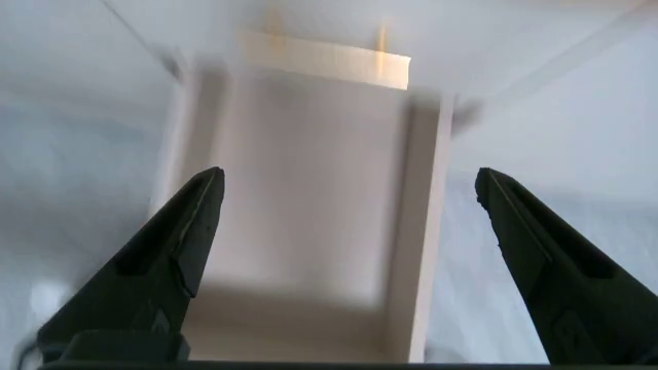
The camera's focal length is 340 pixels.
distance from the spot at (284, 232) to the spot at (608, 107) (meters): 0.46
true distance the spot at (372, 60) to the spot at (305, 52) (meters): 0.06
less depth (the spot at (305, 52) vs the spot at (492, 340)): spot at (305, 52)
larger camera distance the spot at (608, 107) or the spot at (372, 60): spot at (608, 107)
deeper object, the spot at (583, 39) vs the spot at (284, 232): spot at (284, 232)
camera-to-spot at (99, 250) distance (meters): 0.86
